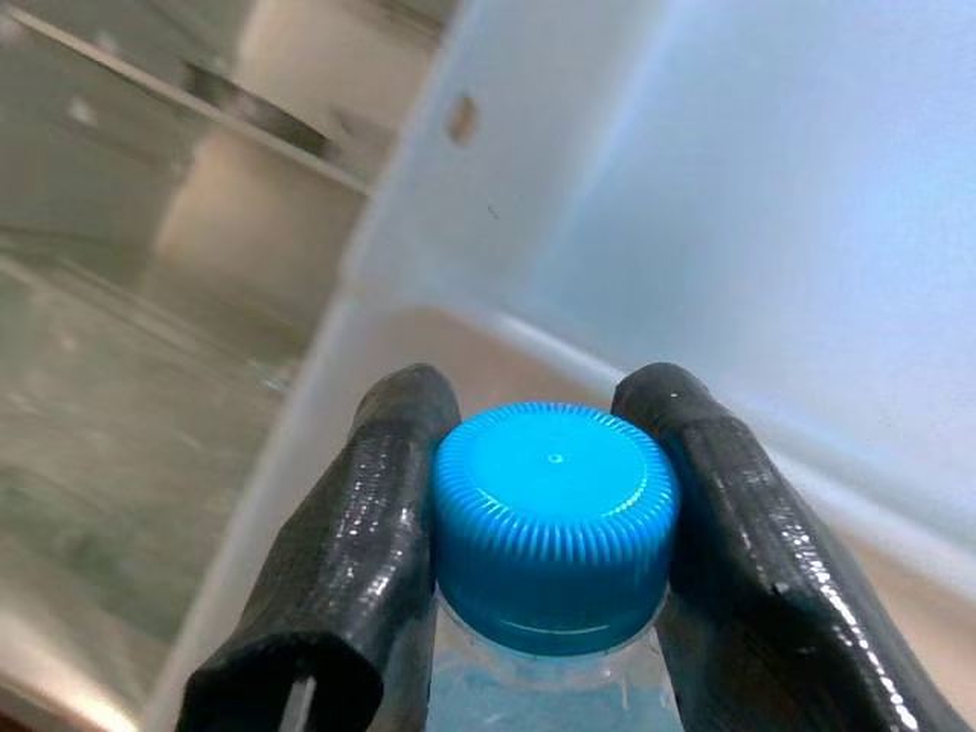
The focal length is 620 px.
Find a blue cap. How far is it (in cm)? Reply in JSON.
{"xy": [557, 496], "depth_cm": 6.8}
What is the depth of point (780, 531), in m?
0.060
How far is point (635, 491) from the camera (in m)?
0.069
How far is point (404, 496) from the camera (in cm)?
6.5
